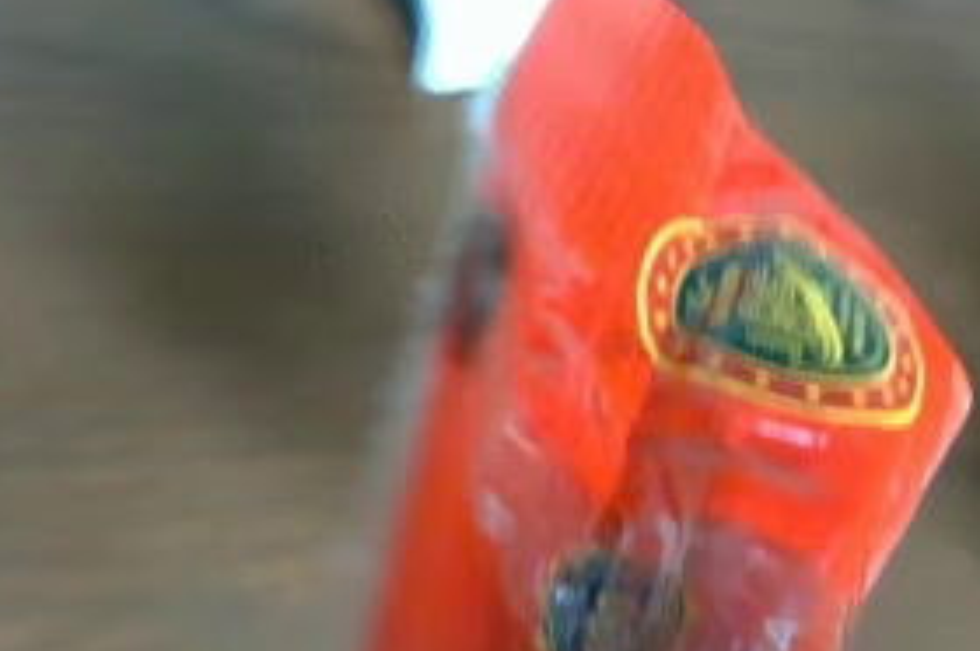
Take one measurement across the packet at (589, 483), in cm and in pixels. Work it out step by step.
Actual size ≈ 3.7 cm
Edges: (415, 439), (883, 557)
Size in pixels = √((883 − 415)² + (557 − 439)²) = 483 px
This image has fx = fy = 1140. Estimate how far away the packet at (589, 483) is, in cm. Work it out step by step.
Depth = focal length × actual size / size in pixels = 1140 × 3.7 / 483 = 8.7 cm
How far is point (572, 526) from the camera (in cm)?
8.1
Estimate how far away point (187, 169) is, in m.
0.431
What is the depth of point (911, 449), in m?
0.090
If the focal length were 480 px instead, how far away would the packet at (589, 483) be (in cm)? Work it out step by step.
Depth = focal length × actual size / size in pixels = 480 × 3.7 / 483 = 3.7 cm
